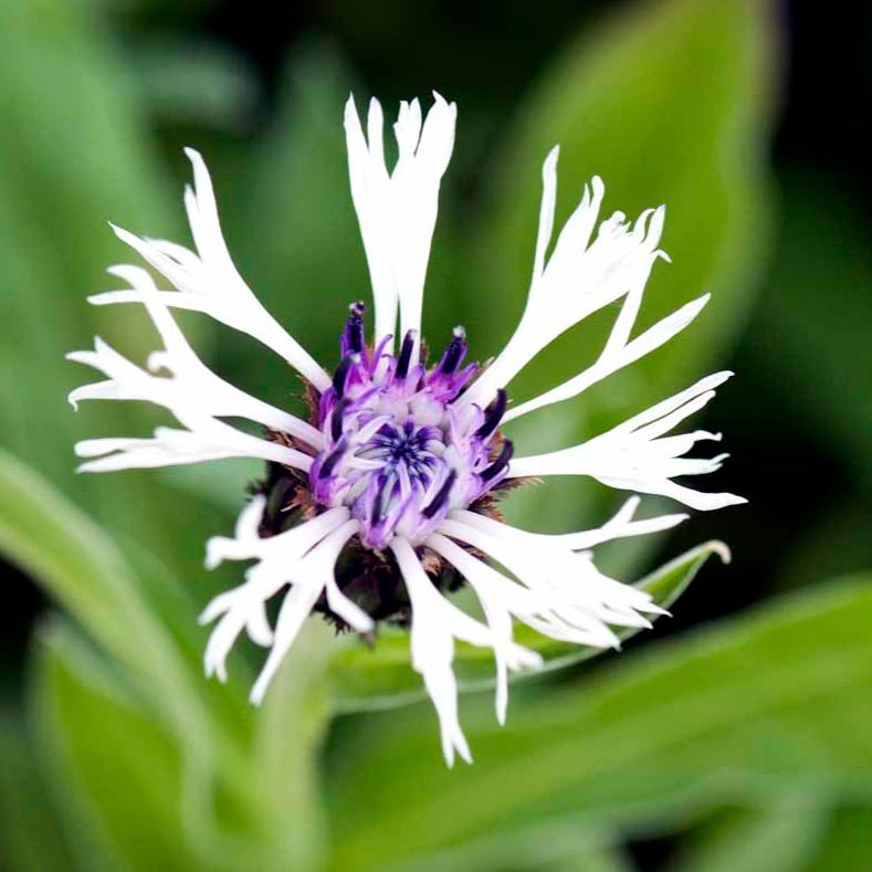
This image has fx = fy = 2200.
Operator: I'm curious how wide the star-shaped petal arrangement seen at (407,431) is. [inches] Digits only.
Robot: 2.2
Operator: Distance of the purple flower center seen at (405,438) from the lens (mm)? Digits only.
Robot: 192
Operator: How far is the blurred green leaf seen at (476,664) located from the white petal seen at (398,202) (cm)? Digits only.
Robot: 4.5
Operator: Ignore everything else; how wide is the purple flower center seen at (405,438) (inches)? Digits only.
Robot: 0.6
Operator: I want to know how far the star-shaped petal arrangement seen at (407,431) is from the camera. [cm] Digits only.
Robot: 19.2
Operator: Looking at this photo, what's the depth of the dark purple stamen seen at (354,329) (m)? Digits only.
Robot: 0.192
